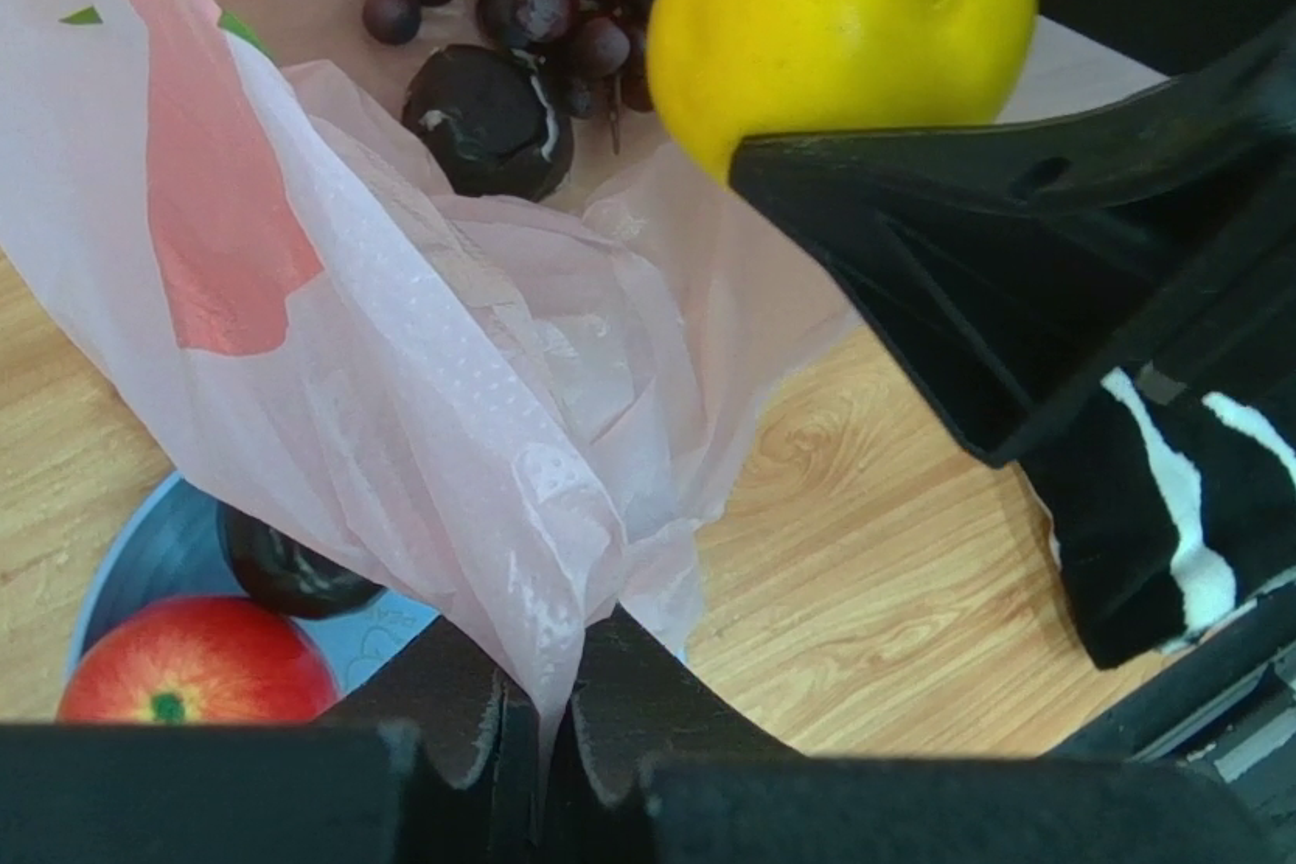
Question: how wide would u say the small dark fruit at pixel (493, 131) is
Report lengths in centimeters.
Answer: Roughly 5.6 cm

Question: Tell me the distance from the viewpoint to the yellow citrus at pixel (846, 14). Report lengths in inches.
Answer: Roughly 7.4 in

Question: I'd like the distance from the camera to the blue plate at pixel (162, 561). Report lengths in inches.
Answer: Roughly 12.8 in

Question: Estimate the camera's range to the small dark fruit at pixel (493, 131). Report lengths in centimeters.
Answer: Roughly 31.9 cm

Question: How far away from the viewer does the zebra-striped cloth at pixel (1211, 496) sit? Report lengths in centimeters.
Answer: Roughly 41.1 cm

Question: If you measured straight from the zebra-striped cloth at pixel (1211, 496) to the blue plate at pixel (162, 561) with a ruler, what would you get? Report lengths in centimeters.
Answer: Roughly 40.7 cm

